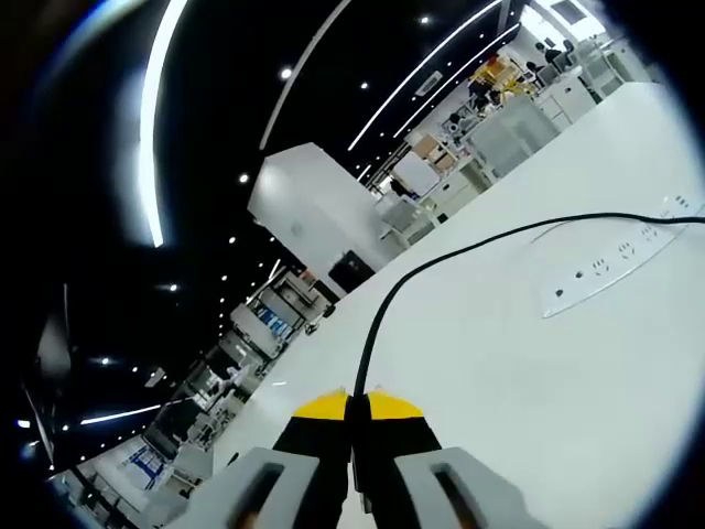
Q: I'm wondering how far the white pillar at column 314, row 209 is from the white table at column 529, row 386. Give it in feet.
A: 9.1 feet
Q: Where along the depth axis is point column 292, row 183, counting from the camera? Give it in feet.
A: 8.5 feet
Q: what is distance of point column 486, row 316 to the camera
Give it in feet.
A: 0.9 feet
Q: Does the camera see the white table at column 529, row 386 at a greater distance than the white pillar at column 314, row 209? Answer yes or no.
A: no
